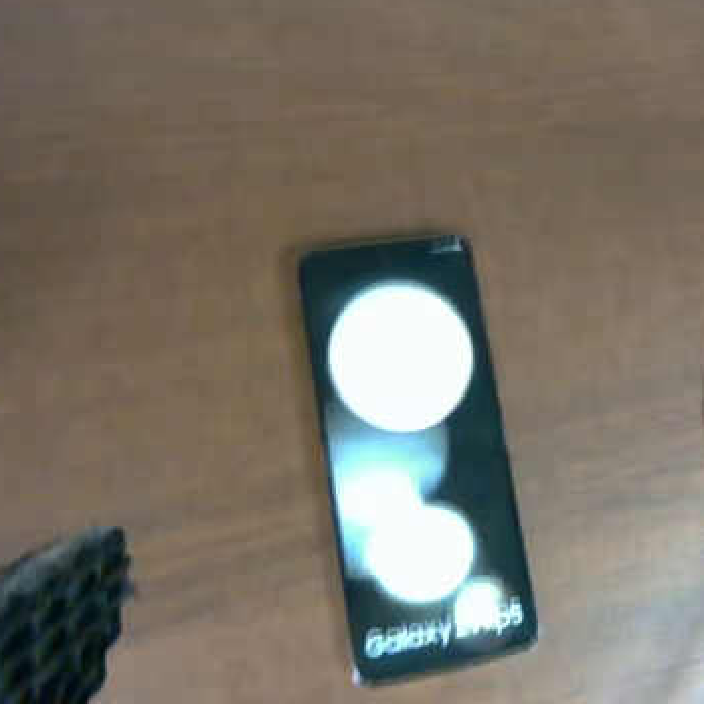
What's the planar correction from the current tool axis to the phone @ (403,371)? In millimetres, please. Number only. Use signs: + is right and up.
-15, -53

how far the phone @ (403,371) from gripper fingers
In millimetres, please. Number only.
167

